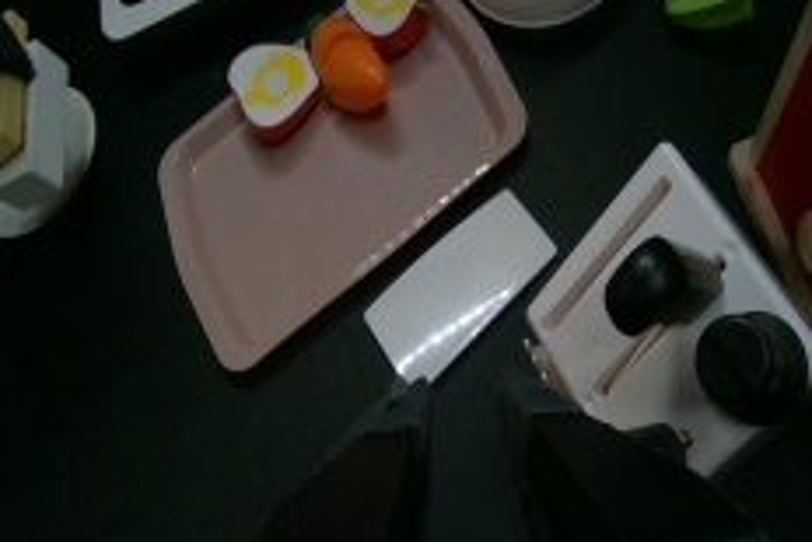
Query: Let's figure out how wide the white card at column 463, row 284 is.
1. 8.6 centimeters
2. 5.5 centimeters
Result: 2
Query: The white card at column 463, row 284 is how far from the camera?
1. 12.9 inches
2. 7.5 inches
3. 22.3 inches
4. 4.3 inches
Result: 1
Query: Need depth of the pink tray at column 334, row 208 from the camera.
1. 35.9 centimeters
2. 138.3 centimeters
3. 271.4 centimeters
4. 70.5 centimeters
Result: 1
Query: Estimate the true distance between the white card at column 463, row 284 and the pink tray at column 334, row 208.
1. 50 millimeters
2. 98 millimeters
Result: 2
